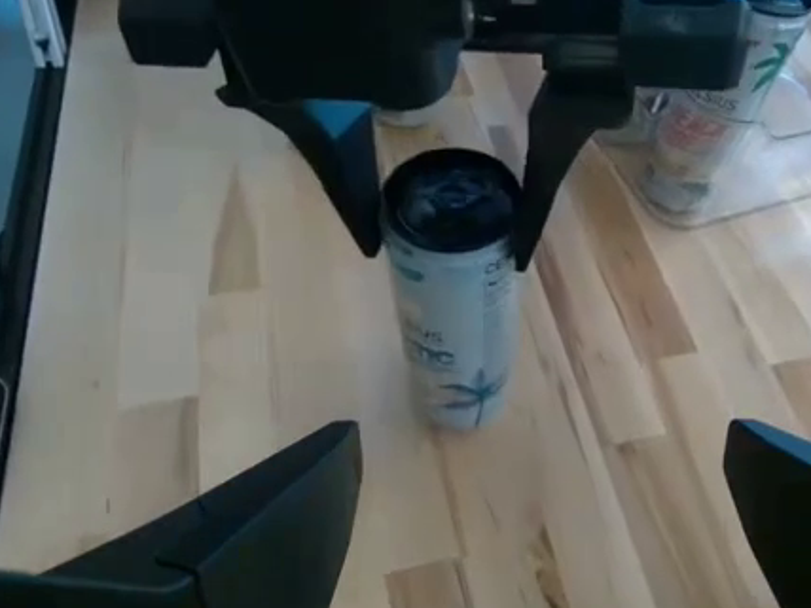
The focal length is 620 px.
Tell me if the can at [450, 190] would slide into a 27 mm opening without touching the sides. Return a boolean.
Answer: False
